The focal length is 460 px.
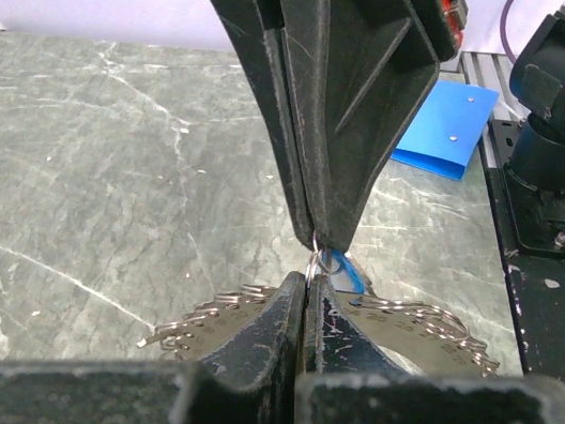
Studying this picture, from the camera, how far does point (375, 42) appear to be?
15.3 centimetres

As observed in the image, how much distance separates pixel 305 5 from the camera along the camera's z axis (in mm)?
127

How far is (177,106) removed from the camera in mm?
552

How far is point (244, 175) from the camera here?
45.8 cm

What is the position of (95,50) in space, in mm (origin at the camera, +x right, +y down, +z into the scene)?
(-250, -217, 657)

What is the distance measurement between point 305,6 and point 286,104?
1.07 inches

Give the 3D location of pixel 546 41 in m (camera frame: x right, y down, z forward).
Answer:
(0.208, -0.135, 0.347)

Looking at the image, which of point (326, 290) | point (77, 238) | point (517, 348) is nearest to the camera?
point (326, 290)

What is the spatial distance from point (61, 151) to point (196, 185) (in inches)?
6.03

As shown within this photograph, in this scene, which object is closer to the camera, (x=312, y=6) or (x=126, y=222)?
(x=312, y=6)

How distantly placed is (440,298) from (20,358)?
298 mm

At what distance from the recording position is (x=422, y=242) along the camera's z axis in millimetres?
386

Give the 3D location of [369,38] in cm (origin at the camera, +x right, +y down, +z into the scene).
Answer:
(2.9, -5.8, 15.3)

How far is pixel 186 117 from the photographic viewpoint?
534 millimetres

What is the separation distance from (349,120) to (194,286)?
9.78 inches

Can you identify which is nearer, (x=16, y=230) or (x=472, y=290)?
(x=472, y=290)

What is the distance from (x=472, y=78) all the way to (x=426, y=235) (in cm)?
31.3

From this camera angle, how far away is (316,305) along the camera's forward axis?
11.1cm

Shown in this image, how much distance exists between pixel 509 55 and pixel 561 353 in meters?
0.415

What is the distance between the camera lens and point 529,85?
359mm

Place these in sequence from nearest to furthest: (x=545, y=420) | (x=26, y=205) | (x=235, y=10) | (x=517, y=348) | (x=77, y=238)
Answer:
(x=545, y=420) < (x=235, y=10) < (x=517, y=348) < (x=77, y=238) < (x=26, y=205)

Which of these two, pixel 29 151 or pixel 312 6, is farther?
pixel 29 151

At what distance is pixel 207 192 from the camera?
0.440 meters
